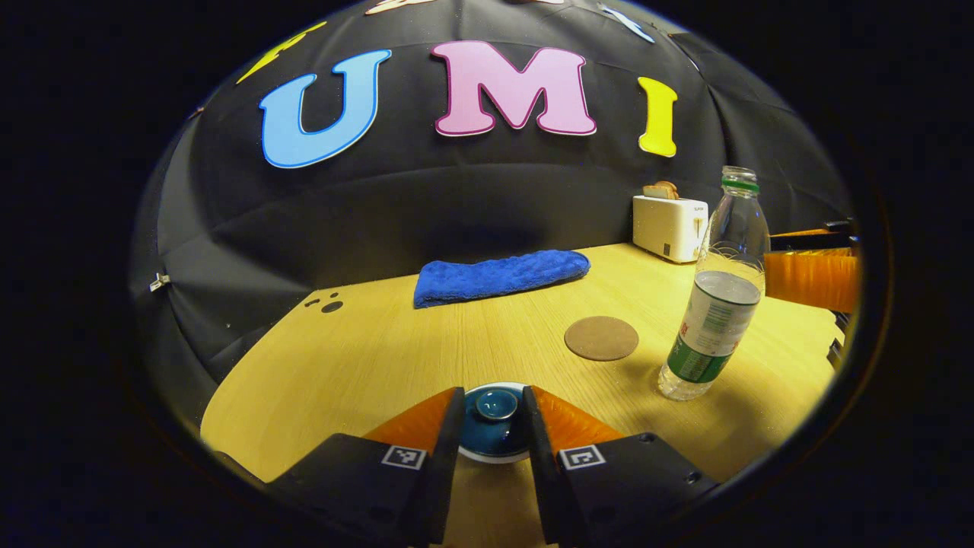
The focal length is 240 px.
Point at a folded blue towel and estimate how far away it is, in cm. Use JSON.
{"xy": [498, 275], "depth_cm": 49.3}
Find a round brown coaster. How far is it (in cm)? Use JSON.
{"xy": [601, 338], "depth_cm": 26.9}
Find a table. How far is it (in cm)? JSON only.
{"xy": [365, 358], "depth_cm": 29.3}
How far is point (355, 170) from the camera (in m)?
0.408
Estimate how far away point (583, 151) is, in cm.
47.0
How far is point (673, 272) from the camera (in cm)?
41.6
